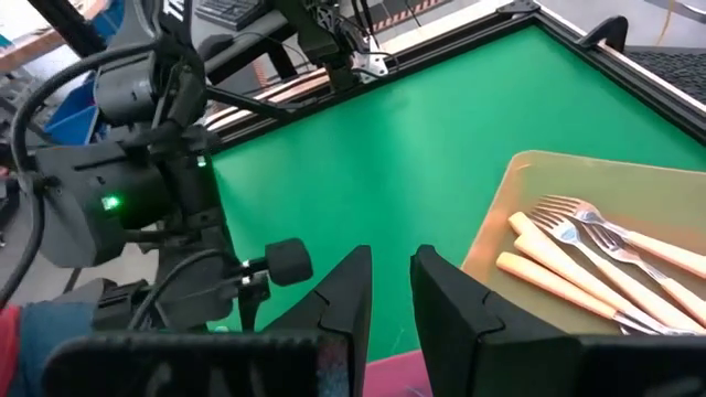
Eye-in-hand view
Does the cream-handled fork located at <571, 207> appear on the left or right relative to the tool tip?
Answer: right
How far must the end effector move forward until its tips are level with the cream-handled fork located at <571, 207> in mm?
Answer: 255 mm
